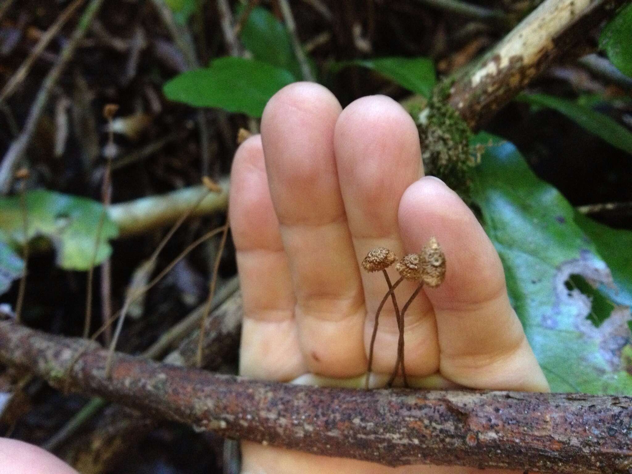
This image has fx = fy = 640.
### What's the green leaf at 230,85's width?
18 mm

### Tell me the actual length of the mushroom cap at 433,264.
10 mm

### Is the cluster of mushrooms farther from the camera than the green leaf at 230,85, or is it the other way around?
the green leaf

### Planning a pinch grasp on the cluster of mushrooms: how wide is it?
17 mm

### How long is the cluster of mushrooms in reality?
35 mm

